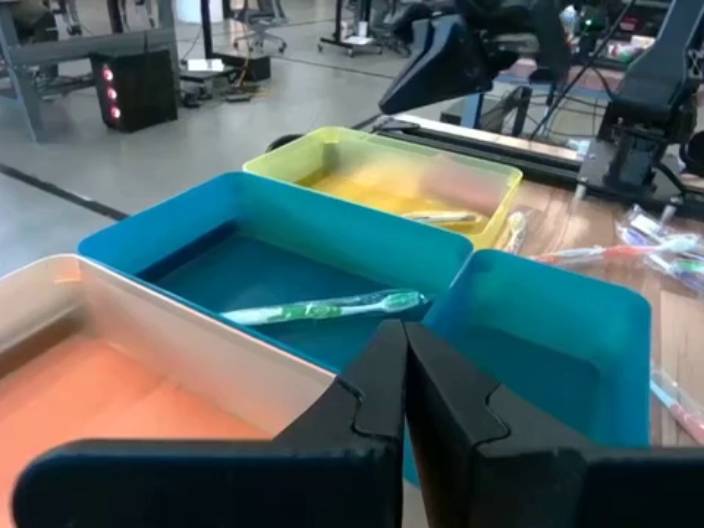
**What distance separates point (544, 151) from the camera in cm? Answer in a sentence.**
Its depth is about 75.7 centimetres.

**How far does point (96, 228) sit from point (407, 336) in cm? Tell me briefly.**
Straight line: 240.3 centimetres.

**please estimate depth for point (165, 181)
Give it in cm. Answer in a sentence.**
I'd estimate 262.7 centimetres.

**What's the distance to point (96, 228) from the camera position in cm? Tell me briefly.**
Maybe 217.9 centimetres.

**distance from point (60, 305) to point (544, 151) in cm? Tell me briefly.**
Approximately 69.6 centimetres.

